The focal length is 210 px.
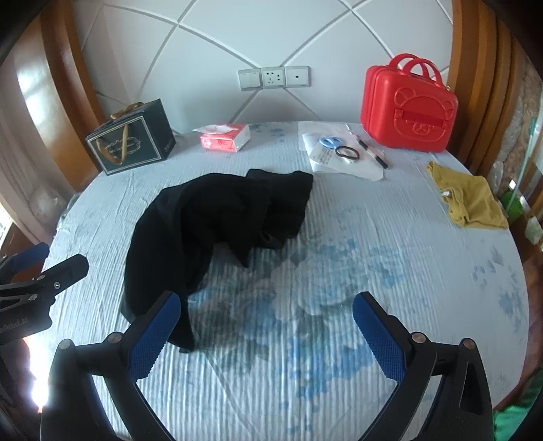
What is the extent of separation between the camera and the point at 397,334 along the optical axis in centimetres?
6.7

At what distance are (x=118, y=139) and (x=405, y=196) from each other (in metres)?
0.79

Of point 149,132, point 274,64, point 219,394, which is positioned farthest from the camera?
point 274,64

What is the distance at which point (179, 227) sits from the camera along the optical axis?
0.28 metres

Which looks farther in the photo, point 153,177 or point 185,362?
point 153,177

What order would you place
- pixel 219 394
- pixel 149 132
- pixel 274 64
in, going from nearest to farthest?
1. pixel 219 394
2. pixel 149 132
3. pixel 274 64

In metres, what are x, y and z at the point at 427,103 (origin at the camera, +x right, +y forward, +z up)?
(0.419, 0.360, 0.337)

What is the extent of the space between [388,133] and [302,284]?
462mm

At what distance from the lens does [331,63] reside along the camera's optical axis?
540 mm

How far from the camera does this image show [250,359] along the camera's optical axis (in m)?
0.24

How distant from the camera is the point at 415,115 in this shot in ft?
1.29

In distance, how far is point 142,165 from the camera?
1.839 ft

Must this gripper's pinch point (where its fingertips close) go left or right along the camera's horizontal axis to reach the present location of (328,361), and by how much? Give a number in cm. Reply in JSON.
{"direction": "right", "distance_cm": 7.6}

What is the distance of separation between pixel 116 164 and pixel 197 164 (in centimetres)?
30.9

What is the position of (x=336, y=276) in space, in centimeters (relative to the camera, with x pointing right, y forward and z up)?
(10.2, 30.8, -7.3)

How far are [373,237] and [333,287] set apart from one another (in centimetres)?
12.4

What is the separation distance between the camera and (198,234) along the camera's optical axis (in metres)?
0.32

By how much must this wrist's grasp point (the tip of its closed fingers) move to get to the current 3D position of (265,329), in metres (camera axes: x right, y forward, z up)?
(-0.008, 0.140, -0.103)

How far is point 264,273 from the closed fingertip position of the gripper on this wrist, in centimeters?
19.6

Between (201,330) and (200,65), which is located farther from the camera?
(200,65)

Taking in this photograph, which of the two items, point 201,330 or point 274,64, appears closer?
point 201,330

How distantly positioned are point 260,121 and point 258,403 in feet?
2.80

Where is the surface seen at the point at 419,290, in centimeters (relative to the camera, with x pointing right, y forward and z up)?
(24.9, 27.3, -10.1)

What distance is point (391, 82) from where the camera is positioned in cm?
34.4

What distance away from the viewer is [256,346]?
0.26 meters

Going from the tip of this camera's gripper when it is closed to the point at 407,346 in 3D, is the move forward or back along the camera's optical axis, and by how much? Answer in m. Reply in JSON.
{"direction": "back", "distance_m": 0.069}

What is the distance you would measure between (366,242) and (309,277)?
0.404 ft
